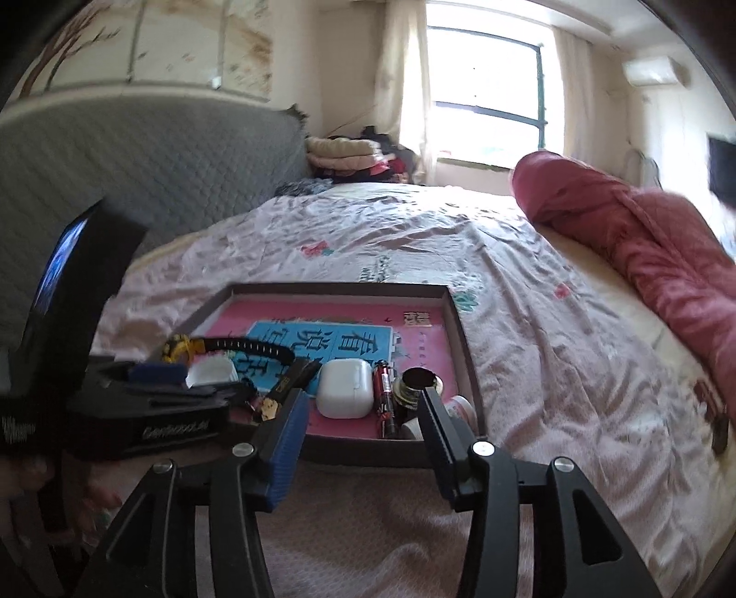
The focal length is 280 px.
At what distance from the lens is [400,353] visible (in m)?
0.27

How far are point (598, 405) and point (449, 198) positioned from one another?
1.13 m

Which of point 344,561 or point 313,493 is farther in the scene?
point 313,493

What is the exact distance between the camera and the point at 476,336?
0.30m

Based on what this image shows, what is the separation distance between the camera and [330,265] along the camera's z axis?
49.8 centimetres

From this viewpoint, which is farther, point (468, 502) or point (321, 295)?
point (321, 295)

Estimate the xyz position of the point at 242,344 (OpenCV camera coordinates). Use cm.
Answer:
(-12.6, 2.3, 27.1)

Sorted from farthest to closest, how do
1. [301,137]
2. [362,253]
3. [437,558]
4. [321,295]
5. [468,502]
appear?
[301,137]
[362,253]
[321,295]
[437,558]
[468,502]

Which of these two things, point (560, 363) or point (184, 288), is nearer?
point (560, 363)

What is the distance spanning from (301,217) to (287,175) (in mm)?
855

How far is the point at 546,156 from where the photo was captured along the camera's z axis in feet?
2.31

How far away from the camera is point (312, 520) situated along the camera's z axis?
0.14 meters

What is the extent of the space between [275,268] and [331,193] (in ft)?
3.32

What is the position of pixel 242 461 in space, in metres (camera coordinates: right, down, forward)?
(-0.035, 0.039, 0.068)

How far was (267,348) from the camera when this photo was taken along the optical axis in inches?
10.55

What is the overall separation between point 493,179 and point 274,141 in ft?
7.12

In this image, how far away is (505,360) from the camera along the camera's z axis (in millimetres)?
255

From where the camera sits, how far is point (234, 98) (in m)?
1.10

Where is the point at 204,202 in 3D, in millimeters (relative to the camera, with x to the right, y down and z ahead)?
(-583, -434, 840)

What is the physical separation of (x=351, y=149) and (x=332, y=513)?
1.97 m

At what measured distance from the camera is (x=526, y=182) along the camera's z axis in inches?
31.31

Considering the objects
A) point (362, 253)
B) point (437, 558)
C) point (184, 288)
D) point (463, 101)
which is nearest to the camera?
point (437, 558)

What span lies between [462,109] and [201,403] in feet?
12.29
